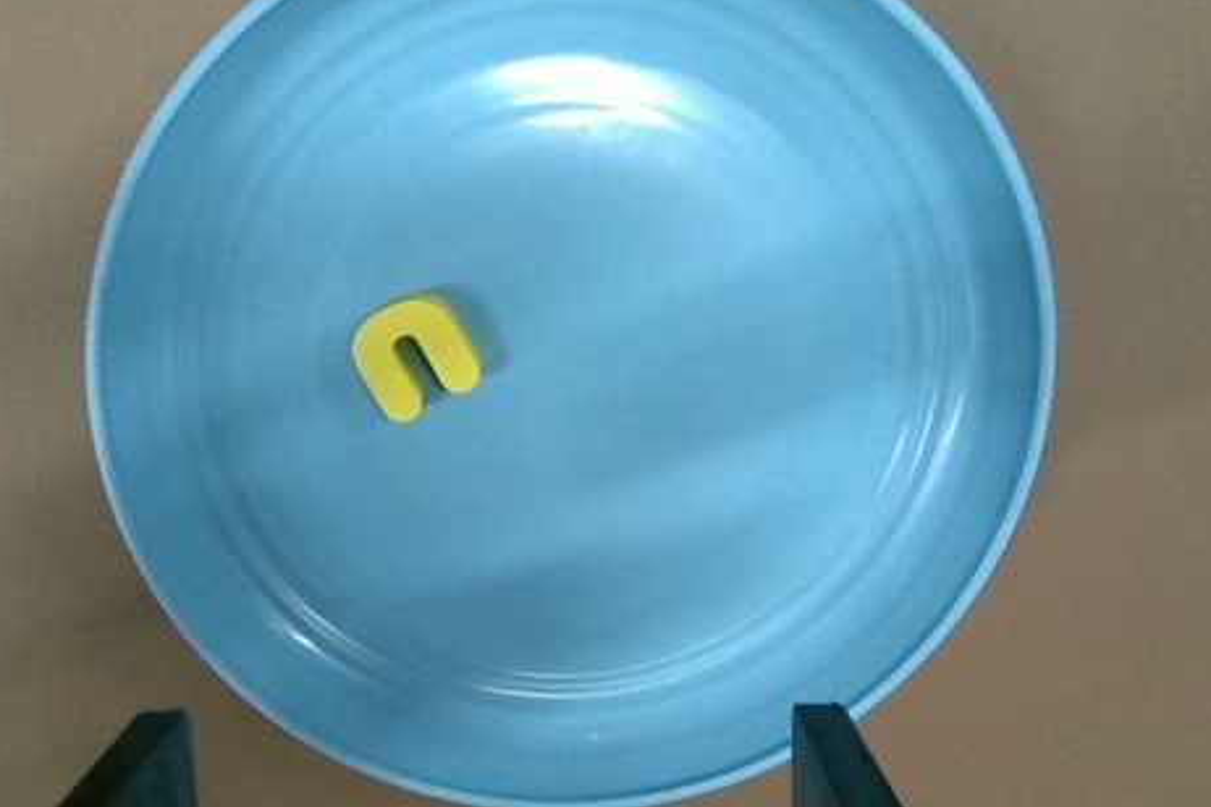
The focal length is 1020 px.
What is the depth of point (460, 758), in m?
0.234
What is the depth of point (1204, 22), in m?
0.218
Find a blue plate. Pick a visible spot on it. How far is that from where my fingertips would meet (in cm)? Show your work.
Where the fingertips would meet: at (494, 719), depth ≈ 16.4 cm
Blue plate: at (709, 200), depth ≈ 21.9 cm
Ahead = object depth - fingertip depth = 21.9 - 16.4 = 5.5 cm
Right of the fingertips ≈ 4.3 cm
Down from the fingertips ≈ -9.2 cm
Total distance = √(ahead² + right² + down²) = √(5.5² + 4.3² + (-9.2)²) = 11.5 cm
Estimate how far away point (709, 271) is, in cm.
22.3
